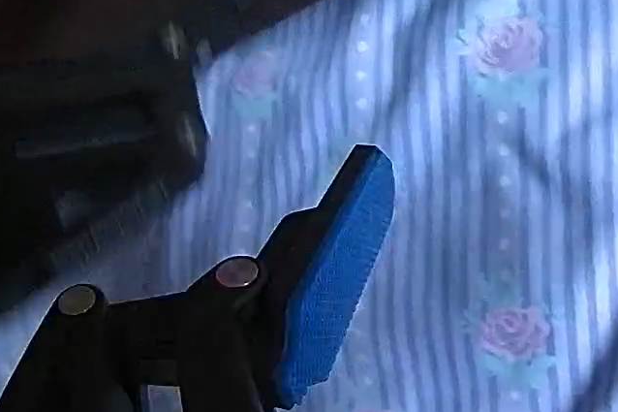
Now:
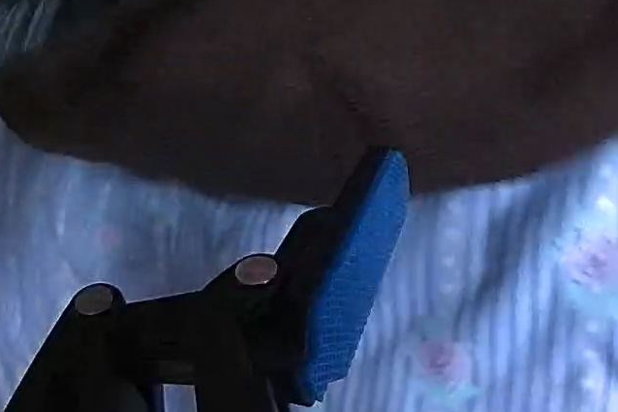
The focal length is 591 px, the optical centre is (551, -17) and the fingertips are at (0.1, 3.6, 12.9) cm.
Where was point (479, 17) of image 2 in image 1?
out of view
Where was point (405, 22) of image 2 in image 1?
out of view
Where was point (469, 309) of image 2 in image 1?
[383, 121]
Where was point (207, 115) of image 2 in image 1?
out of view
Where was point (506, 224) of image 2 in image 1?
[411, 31]
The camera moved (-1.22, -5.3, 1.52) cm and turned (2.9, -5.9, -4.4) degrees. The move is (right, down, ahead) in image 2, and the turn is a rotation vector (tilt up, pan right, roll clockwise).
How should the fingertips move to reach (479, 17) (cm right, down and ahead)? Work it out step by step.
In image 1: out of view, so can't triangulate
Estimated depth: about 17.6 cm
Right of the camera = (x - centre x) * depth / focal length = (479 - 551) * 17.6 / 591 = -2.1 cm
Down from the camera = (y - centre y) * depth / focal length = (17 - (-17)) * 17.6 / 591 = 1.0 cm
Offset = (right, down, depth) - fingertips = (-2.1, 1.0, 17.6) - (0.1, 3.6, 12.9) = (-2.2, -2.6, 4.7) cm
Between the fingers? no
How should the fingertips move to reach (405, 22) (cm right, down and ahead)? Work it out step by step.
In image 1: out of view, so can't triangulate
Estimated depth: about 18.2 cm
Right of the camera = (x - centre x) * depth / focal length = (405 - 551) * 18.2 / 591 = -4.5 cm
Down from the camera = (y - centre y) * depth / focal length = (22 - (-17)) * 18.2 / 591 = 1.2 cm
Offset = (right, down, depth) - fingertips = (-4.5, 1.2, 18.2) - (0.1, 3.6, 12.9) = (-4.6, -2.4, 5.3) cm
Between the fingers? no
